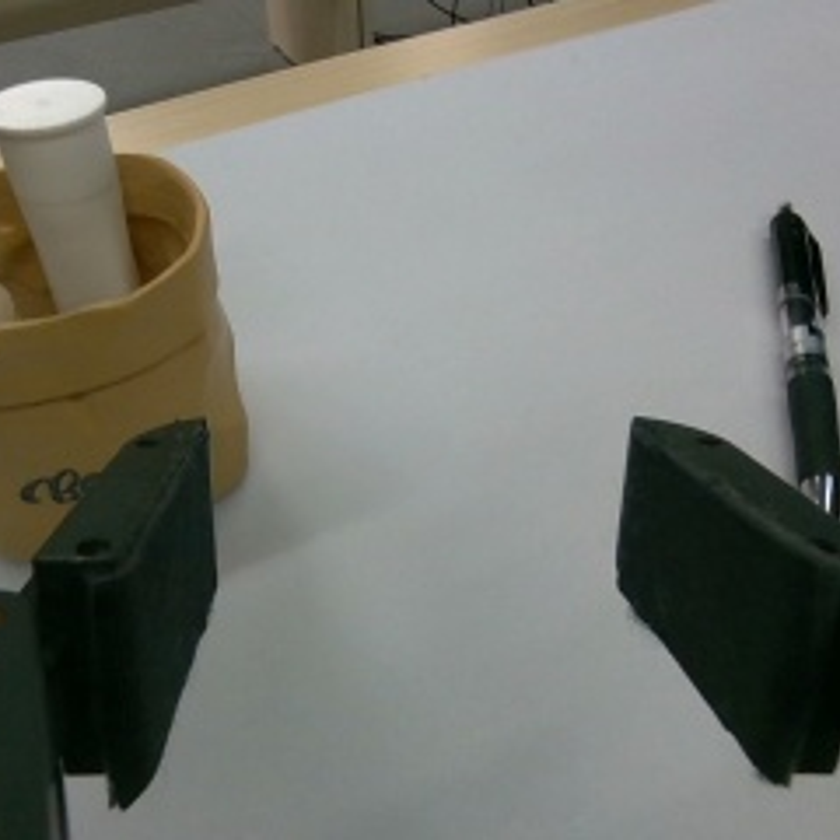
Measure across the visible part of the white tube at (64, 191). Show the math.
Physical size ~ 2.3 cm
Edges: (21, 209), (116, 171)
Size in pixels = sqrt((116 - 21)**2 + (209 - 171)**2) = 102 px
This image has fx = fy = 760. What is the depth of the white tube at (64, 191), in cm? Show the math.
Distance from the camera = focal length * physical size / size in pixels = 760 * 2.3 / 102 = 17.1 cm
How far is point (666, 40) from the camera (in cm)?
40.2
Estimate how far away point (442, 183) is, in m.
0.319
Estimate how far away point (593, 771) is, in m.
0.159
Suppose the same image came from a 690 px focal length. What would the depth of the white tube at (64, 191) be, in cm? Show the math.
Distance from the camera = focal length * physical size / size in pixels = 690 * 2.3 / 102 = 15.6 cm
